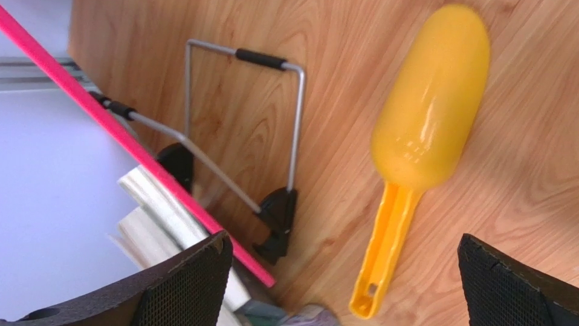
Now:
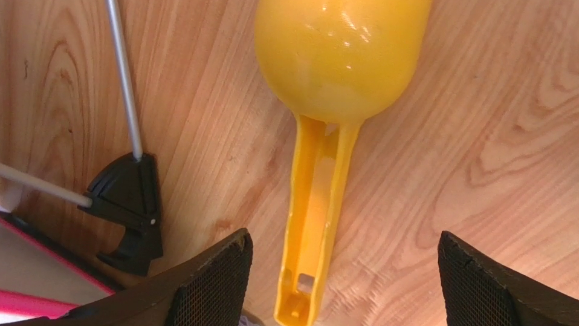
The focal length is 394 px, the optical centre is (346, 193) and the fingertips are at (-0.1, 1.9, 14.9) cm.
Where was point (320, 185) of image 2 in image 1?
[393, 225]
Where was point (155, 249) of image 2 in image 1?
[283, 250]
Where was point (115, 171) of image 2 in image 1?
[276, 195]
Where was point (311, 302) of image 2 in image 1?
[374, 300]
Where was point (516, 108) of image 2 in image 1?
[517, 198]
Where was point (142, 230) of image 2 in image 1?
[280, 236]
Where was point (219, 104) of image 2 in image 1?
[343, 167]
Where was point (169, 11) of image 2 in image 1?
[327, 113]
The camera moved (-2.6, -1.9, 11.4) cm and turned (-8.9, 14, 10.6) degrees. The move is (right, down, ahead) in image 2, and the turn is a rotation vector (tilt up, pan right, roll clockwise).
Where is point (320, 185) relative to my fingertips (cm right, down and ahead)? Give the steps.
In image 1: (393, 225)
Lens distortion: small
Corrected for the turn = (393, 225) rotated by (8.9, -14, -10.6) degrees = (296, 163)
Disparity in x = 296 - 320 = -24 px
Pixels from centre = 296 - 346 = -50 px
Depth = (focal length * move right - pixels from centre * move ahead) / disparity = (394 * (-2.6) - (-50) * 11.4) / (-24) = (-1024.4 - (-570)) / (-24) = -454.4 / (-24) = 18.9 cm
Right of the camera = (x - centre x) * depth / focal length = (320 - 346) * 18.9 / 394 = -1.2 cm
Down from the camera = (y - centre y) * depth / focal length = (185 - 193) * 18.9 / 394 = -0.4 cm
Offset = (right, down, depth) - fingertips = (-1.2, -0.4, 18.9) - (-0.1, 1.9, 14.9) = (-1.1, -2.3, 4.0) cm
If I closed now, would that point be between the fingertips? no
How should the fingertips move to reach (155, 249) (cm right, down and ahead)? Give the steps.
In image 1: (283, 250)
Lens distortion: small
Corrected for the turn = (283, 250) rotated by (8.9, -14, -10.6) degrees = (187, 211)
Disparity in y = 211 - 249 = -38 px
Pixels from centre = 211 - 193 = 18 px
Depth = (focal length * move down - pixels from centre * move ahead) / disparity = (394 * (-1.9) - 18 * 11.4) / (-38) = (-748.6 - 205.2) / (-38) = -953.8 / (-38) = 25.1 cm
Right of the camera = (x - centre x) * depth / focal length = (155 - 346) * 25.1 / 394 = -12.2 cm
Down from the camera = (y - centre y) * depth / focal length = (249 - 193) * 25.1 / 394 = 3.6 cm
Offset = (right, down, depth) - fingertips = (-12.2, 3.6, 25.1) - (-0.1, 1.9, 14.9) = (-12.1, 1.7, 10.2) cm
If I closed now, would that point be between the fingertips? no
